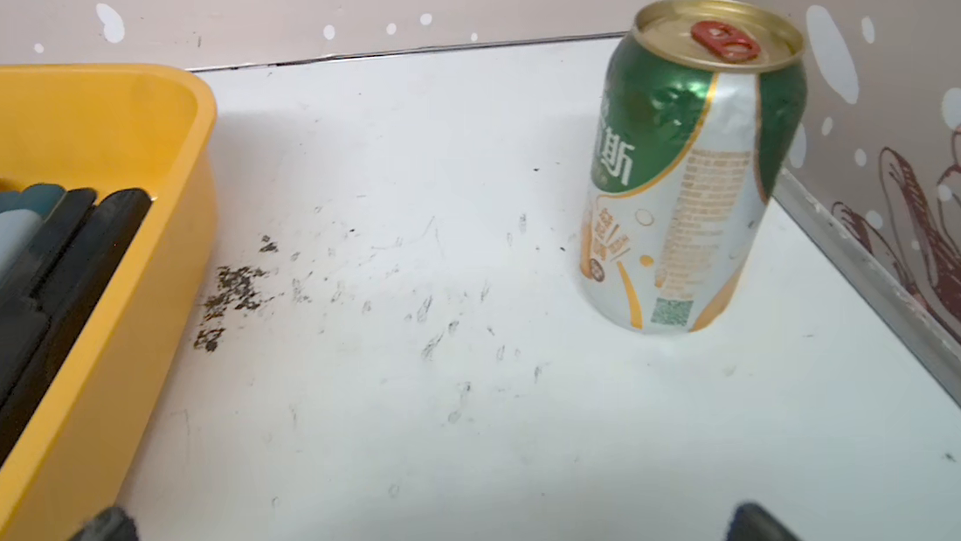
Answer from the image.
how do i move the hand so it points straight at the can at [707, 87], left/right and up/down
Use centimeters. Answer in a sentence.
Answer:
Translate 8.3 cm to the right and 3.6 cm up.
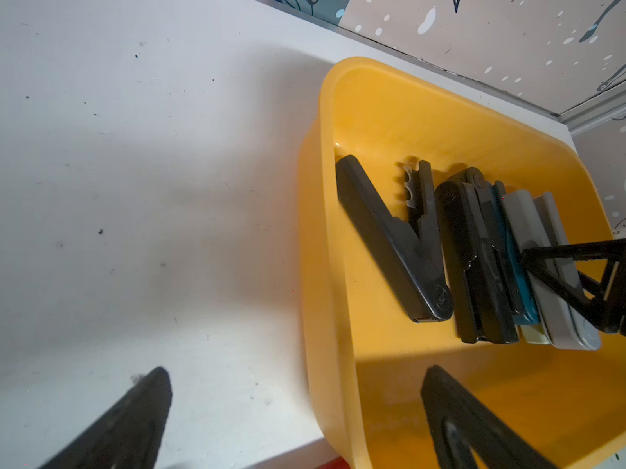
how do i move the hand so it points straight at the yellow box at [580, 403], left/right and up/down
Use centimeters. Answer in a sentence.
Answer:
Translate 24.7 cm to the right and 14.1 cm down.
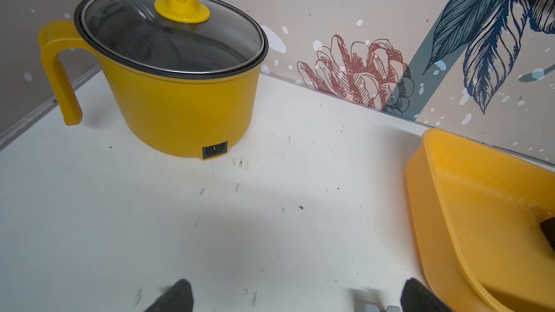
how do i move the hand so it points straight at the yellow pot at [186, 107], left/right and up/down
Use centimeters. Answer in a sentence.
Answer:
Translate 10.6 cm to the left and 4.0 cm up.
